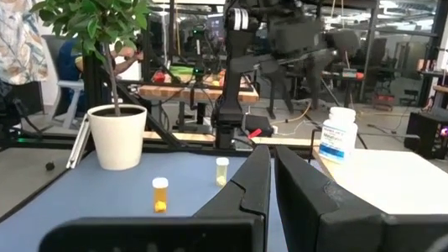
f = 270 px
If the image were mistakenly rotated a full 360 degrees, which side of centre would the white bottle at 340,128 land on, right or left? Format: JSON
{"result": "right"}
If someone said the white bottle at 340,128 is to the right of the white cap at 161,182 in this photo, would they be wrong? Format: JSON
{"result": "no"}
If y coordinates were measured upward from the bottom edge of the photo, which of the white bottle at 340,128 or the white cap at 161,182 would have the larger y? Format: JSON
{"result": "the white bottle"}
